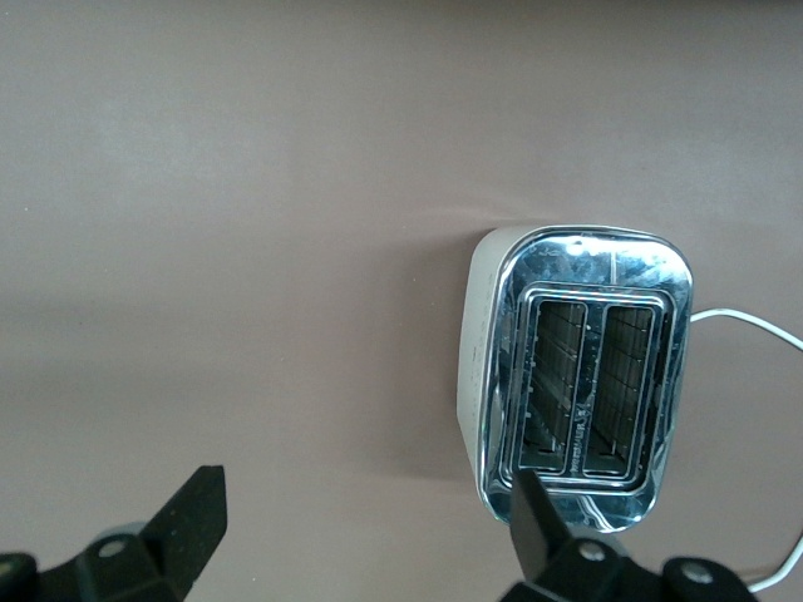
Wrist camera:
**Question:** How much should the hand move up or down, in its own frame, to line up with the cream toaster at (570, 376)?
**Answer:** down by 0.024 m

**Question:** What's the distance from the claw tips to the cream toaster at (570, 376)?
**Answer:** 0.261 m

